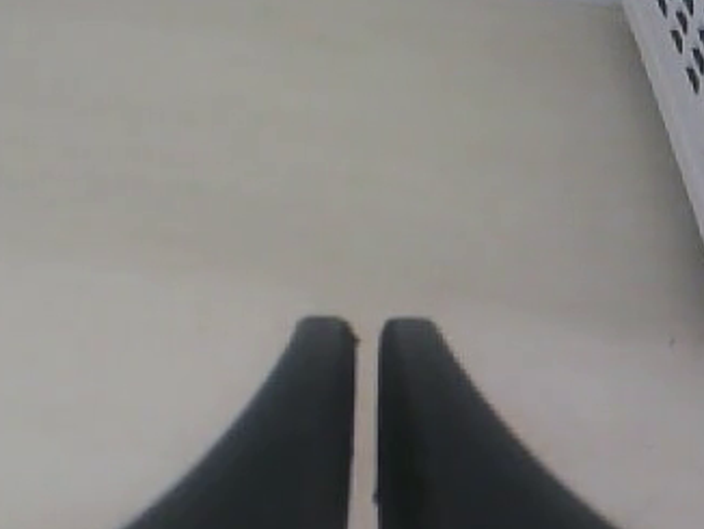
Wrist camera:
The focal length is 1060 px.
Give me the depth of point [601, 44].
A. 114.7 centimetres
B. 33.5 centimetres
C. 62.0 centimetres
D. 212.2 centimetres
C
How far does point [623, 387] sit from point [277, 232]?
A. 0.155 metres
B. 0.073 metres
A
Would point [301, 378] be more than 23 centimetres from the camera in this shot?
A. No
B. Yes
A
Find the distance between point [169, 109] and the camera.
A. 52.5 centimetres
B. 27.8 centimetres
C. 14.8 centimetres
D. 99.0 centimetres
A
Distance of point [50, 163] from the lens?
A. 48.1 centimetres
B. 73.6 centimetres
A
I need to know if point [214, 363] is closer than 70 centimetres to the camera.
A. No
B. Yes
B
